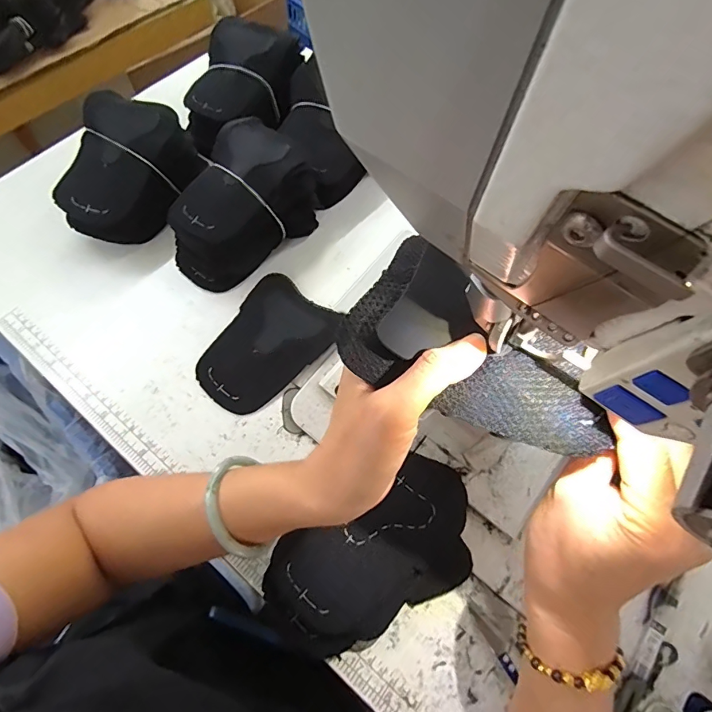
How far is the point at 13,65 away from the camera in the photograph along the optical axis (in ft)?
1.69

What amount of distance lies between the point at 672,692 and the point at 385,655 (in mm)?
201

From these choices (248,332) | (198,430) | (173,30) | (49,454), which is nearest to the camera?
(198,430)

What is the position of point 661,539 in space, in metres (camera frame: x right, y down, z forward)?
(0.123, 0.073, 0.189)

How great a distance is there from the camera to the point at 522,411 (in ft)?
0.72

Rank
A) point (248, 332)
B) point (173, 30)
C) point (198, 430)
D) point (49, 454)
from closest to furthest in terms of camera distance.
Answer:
point (198, 430)
point (248, 332)
point (49, 454)
point (173, 30)

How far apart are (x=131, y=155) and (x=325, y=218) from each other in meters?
0.20

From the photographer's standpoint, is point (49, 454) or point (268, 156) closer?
point (268, 156)

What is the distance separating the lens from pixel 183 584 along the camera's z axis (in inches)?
18.36

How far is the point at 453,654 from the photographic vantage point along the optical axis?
0.34 m

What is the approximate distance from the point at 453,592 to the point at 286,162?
391 millimetres

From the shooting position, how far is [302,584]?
321 millimetres

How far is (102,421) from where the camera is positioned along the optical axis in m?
0.38

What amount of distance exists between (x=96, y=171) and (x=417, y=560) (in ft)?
1.47

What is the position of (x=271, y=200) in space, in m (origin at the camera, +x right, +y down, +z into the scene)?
(-0.081, -0.147, 0.405)

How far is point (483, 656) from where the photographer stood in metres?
0.34

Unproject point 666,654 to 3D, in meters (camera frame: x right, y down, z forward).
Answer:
(0.221, 0.213, 0.340)

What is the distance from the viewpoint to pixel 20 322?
40.3 cm

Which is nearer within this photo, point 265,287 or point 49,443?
point 265,287

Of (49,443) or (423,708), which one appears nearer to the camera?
(423,708)

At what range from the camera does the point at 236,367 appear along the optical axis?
0.41 m

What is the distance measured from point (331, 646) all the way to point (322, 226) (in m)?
0.39

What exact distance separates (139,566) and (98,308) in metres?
0.26
